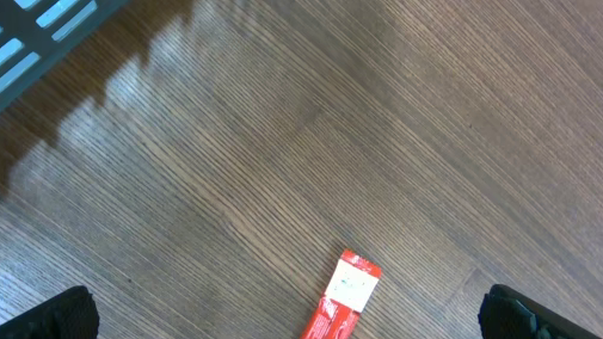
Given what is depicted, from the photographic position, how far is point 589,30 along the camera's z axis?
1.053ft

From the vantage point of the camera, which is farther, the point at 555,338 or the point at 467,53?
the point at 467,53

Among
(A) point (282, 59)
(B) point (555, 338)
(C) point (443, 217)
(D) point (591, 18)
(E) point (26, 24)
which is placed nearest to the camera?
(B) point (555, 338)

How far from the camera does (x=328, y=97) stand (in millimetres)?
265

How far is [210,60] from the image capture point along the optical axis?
0.25 meters

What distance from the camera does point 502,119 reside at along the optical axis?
297mm

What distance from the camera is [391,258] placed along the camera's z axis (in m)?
0.27

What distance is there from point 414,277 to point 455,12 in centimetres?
19.7

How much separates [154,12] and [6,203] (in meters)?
0.14

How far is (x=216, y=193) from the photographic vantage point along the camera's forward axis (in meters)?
0.24

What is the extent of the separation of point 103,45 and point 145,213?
10.5 cm

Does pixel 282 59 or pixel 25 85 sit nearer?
pixel 25 85

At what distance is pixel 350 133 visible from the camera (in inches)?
10.52

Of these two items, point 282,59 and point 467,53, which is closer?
point 282,59

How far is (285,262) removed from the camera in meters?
0.25

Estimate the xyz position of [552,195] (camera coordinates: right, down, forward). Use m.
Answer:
(0.196, 0.020, 0.306)

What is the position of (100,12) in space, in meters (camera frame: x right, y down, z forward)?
(-0.107, -0.084, 0.203)

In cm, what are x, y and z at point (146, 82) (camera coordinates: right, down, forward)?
(-9.6, -5.3, 23.6)

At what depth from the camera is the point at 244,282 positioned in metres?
0.25

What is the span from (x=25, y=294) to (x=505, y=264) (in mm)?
321

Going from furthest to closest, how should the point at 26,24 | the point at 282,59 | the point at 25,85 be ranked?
the point at 282,59, the point at 25,85, the point at 26,24

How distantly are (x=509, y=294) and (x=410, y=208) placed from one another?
0.624 feet

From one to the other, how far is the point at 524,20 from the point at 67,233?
0.36m
